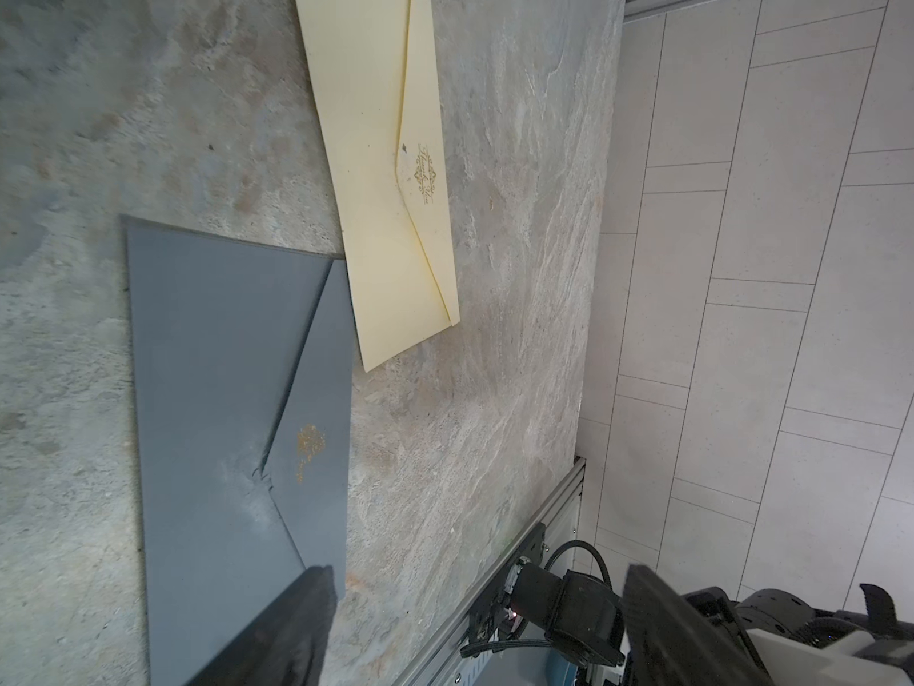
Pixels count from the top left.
Operator: Reading the photo as a north-up map, which of the cream envelope at pixel (369, 41) or the grey envelope at pixel (243, 327) would you reach first when walking in from its northern edge?
Robot: the cream envelope
Operator: In the camera's view, which direction should the gripper travel to reach the cream envelope at pixel (369, 41), left or right?
Robot: left
Operator: Scanning the photo from top to bottom, which of the cream envelope at pixel (369, 41) or the grey envelope at pixel (243, 327) would you reach last?
Robot: the grey envelope
Operator: Pulling the grey envelope at pixel (243, 327) toward the side edge of the photo it's closest to: right or left?
Robot: left
